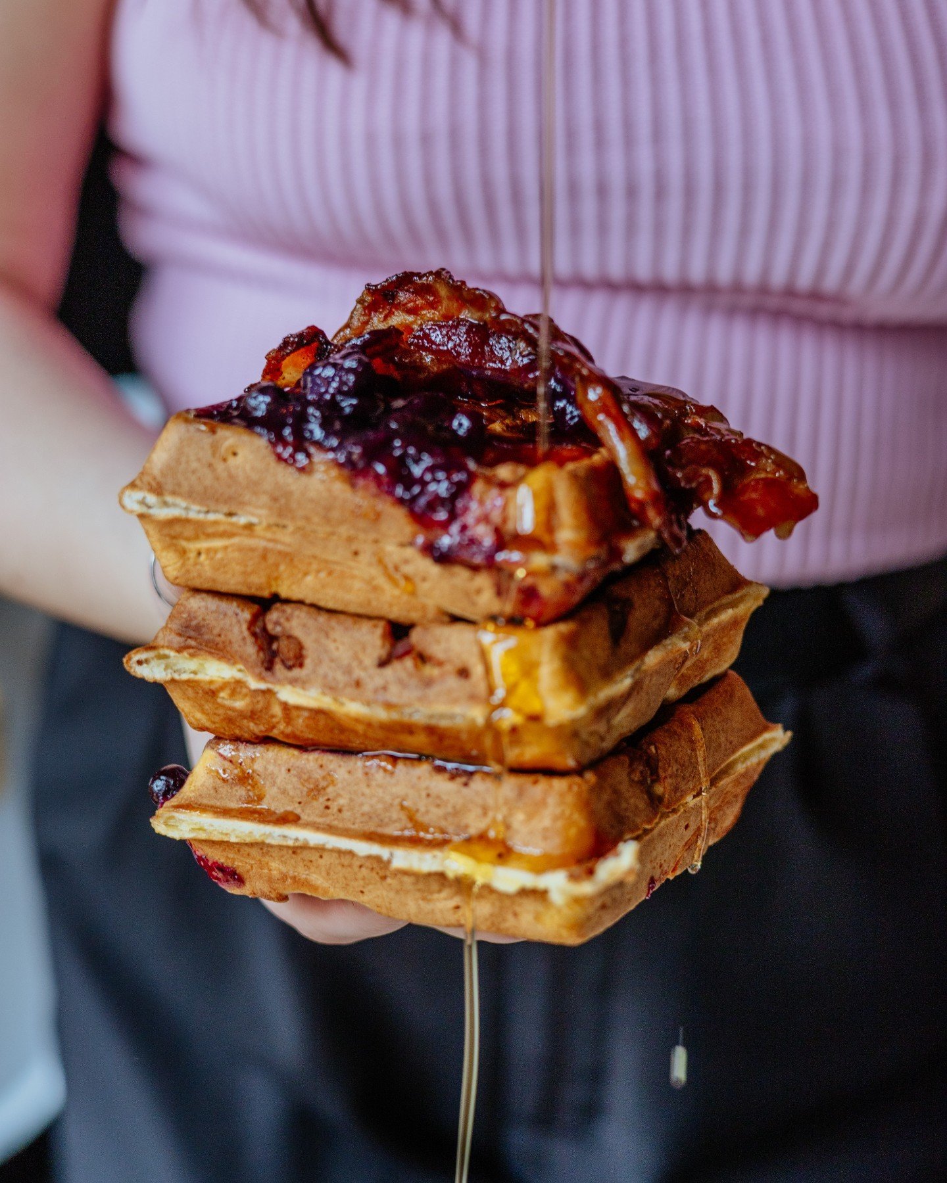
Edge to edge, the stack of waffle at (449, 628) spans 0.13 m.
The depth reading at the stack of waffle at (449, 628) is 0.32 m.
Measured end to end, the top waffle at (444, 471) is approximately 0.13 m.
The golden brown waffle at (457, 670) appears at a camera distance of 0.32 m.
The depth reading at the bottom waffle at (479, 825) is 0.33 m.
